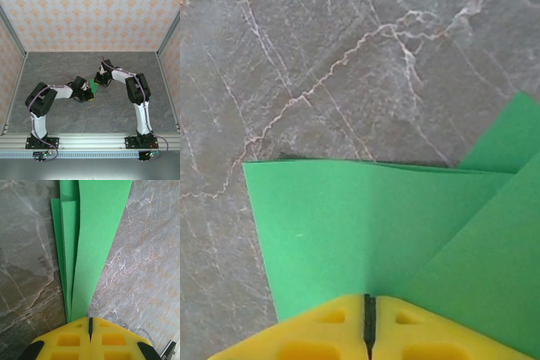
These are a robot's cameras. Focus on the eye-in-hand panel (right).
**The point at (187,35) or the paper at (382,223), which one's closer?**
The paper at (382,223) sits closer.

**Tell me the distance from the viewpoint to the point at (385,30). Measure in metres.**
It's roughly 0.074 m from the lens.

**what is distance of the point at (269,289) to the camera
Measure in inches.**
Looks like 4.8 in.

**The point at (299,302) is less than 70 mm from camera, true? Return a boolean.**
false

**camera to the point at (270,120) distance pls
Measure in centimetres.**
The depth is 10.1 cm.

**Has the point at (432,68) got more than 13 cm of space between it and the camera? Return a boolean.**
false

